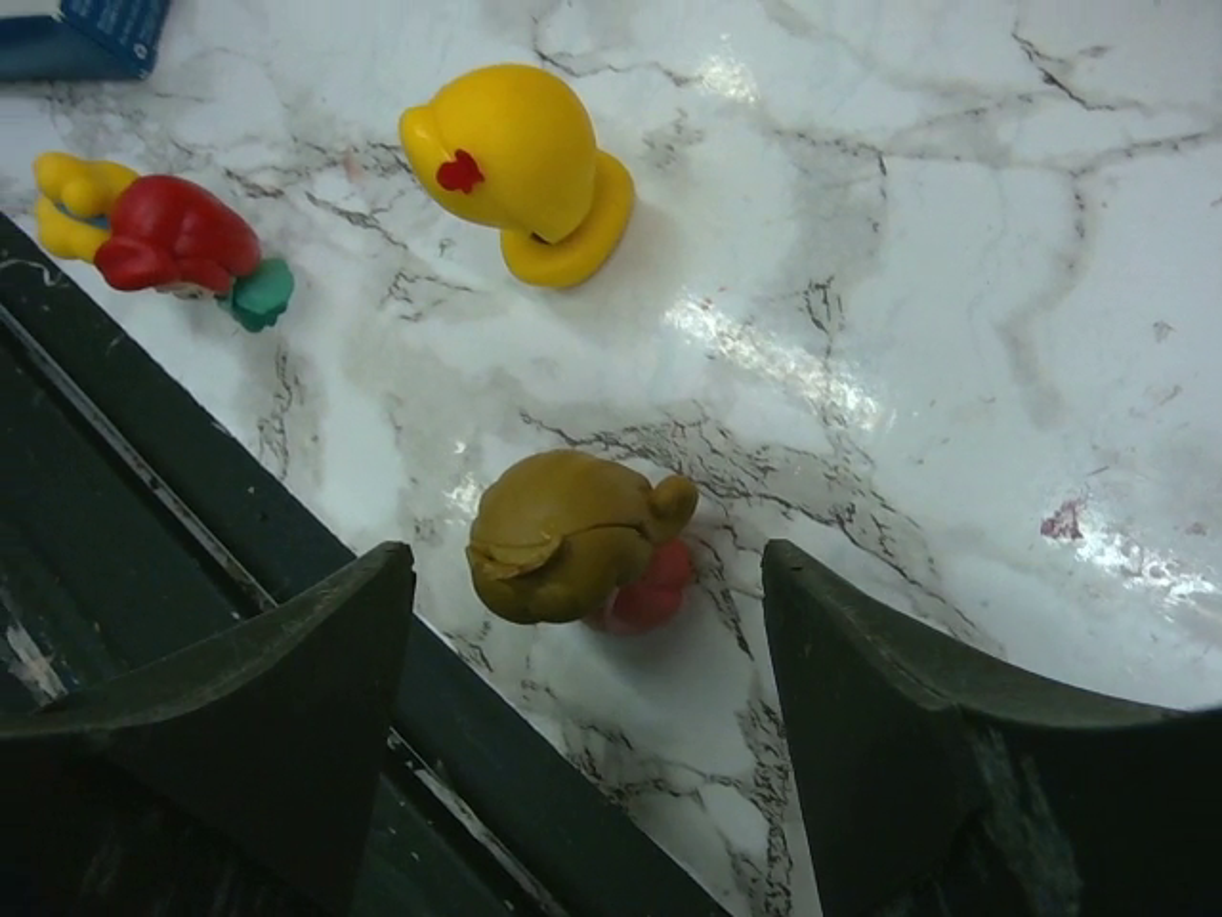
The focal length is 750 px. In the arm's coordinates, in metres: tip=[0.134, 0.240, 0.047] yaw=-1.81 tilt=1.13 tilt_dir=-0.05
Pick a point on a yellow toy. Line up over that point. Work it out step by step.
Yellow toy: pixel (503, 151)
Going straight down, the gripper lands at: (585, 561)
Offset right in the image ≈ -0.009 m
Offset up in the image ≈ 0.081 m
Image right, in the arm's axes = (cos(yaw), sin(yaw)) = (cos(-1.81), sin(-1.81)) = (-0.237, -0.972)
Image up, in the arm's axes = (-sin(yaw), cos(yaw)) = (0.972, -0.237)
Move = offset right × image right + offset up × image up = -0.009 × (-0.237, -0.972) + 0.081 × (0.972, -0.237) = (0.081, -0.010) m
Goal = tip + move = (0.134, 0.240) + (0.081, -0.010) = (0.215, 0.230) m
Length of the move = √(0.081² + (-0.010)²) = 0.082 m
Lined up to begin with (within 0.02 m)? 0.082 ≥ 0.02, so no
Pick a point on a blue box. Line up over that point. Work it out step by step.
Blue box: pixel (52, 39)
Going straight down, the gripper lands at: (585, 561)
Offset right in the image ≈ -0.209 m
Offset up in the image ≈ 0.193 m
Image right, in the arm's axes = (cos(yaw), sin(yaw)) = (cos(-1.81), sin(-1.81)) = (-0.237, -0.972)
Image up, in the arm's axes = (-sin(yaw), cos(yaw)) = (0.972, -0.237)
Move = offset right × image right + offset up × image up = -0.209 × (-0.237, -0.972) + 0.193 × (0.972, -0.237) = (0.237, 0.157) m
Goal = tip + move = (0.134, 0.240) + (0.237, 0.157) = (0.371, 0.397) m
Length of the move = √(0.237² + 0.157²) = 0.284 m
Lined up to begin with (within 0.02 m)? 0.284 ≥ 0.02, so no
